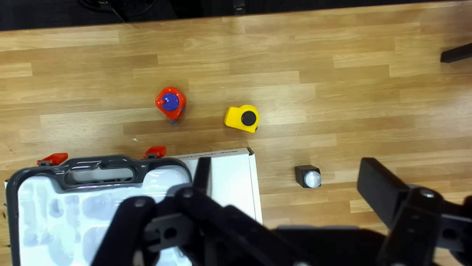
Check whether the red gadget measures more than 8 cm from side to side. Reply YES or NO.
NO
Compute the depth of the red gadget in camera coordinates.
Around 52.3 cm.
